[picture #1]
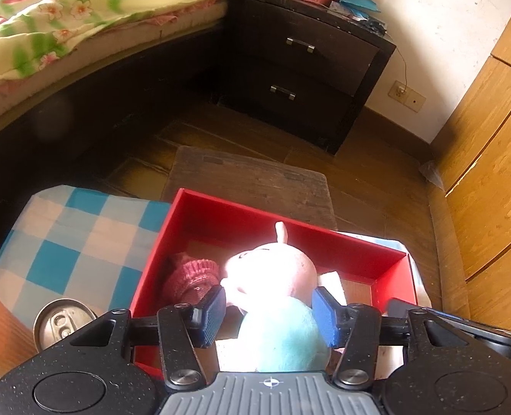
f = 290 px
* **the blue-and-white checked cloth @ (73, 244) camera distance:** 275 mm.
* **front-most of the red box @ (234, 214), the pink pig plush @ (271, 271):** The pink pig plush.
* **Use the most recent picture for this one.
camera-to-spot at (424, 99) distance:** 1059 mm.
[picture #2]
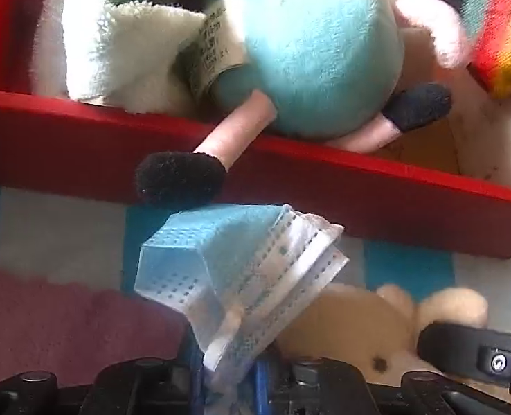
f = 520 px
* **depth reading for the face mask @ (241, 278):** 113 mm.
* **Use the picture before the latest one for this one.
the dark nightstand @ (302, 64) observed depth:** 823 mm.
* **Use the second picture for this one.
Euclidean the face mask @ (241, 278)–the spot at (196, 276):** 10 mm.
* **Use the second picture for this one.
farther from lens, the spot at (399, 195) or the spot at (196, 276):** The spot at (399, 195).
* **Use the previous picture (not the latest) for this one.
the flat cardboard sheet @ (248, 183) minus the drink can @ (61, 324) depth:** 292 mm.
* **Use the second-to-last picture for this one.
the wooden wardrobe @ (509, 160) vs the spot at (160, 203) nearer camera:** The spot at (160, 203).
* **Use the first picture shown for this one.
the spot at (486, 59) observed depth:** 793 mm.
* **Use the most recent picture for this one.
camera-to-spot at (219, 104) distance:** 161 mm.
